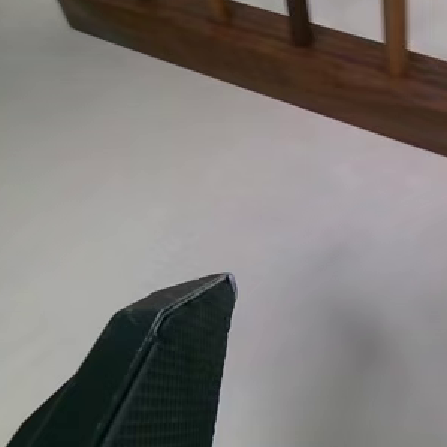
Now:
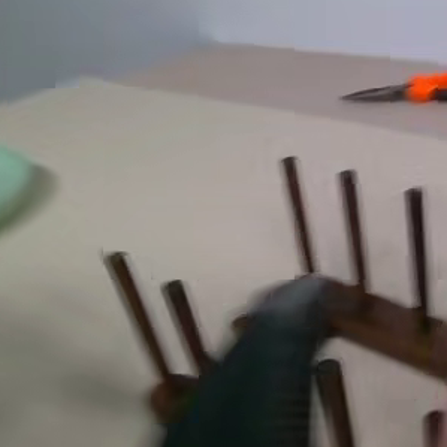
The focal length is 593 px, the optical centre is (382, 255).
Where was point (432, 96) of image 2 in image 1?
out of view
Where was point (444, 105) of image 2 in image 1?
out of view
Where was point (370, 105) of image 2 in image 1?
out of view
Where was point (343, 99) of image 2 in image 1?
out of view
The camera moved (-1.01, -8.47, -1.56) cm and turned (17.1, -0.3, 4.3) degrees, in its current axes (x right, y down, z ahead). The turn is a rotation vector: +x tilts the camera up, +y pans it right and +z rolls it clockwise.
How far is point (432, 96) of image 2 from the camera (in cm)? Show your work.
In image 1: out of view, so can't triangulate
Estimated depth ≈ 58.5 cm
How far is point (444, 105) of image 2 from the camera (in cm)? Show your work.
In image 1: out of view, so can't triangulate
Estimated depth ≈ 57.6 cm
